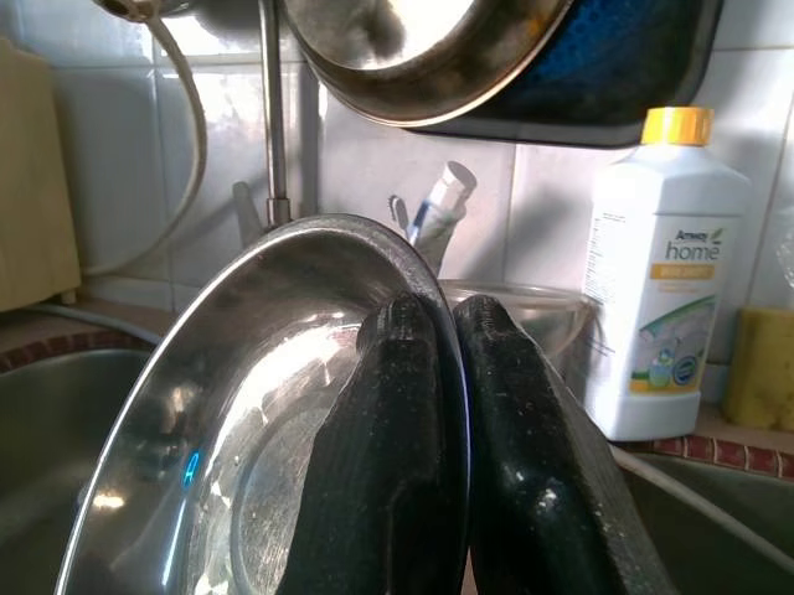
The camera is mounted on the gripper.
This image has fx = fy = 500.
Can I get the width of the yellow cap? Side to side, the width of the yellow cap is about 23 millimeters.
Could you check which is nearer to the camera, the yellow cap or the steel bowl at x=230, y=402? The yellow cap and the steel bowl at x=230, y=402 differ in depth, and the closer of them is the steel bowl.
